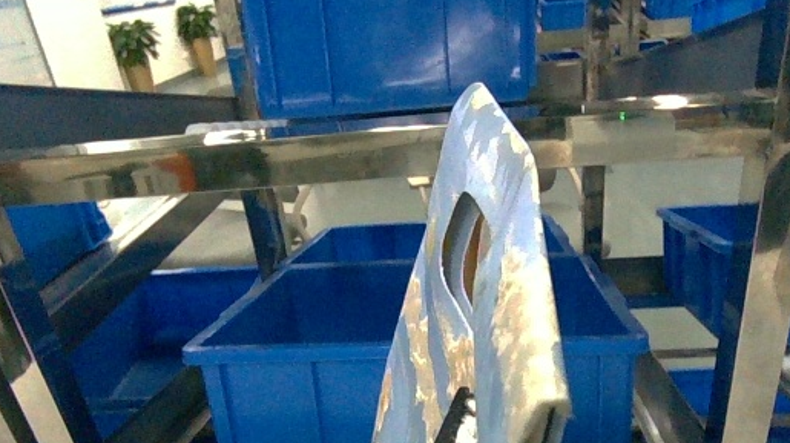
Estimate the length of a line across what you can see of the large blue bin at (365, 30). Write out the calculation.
Physical span ≈ 31.9 cm
Edge pixels: (249, 40), (532, 16)
Span in pixels = √((532 - 249)² + (40 - 16)²) = 284 px
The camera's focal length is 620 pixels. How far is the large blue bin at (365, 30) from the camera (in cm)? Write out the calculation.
Depth = focal length × physical span / span in pixels = 620 × 31.9 / 284 = 69.6 cm
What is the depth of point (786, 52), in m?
0.387
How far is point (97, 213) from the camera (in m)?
0.855
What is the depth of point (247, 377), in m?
0.636
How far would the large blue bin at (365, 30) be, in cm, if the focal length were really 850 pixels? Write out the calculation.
Depth = focal length × physical span / span in pixels = 850 × 31.9 / 284 = 95.5 cm
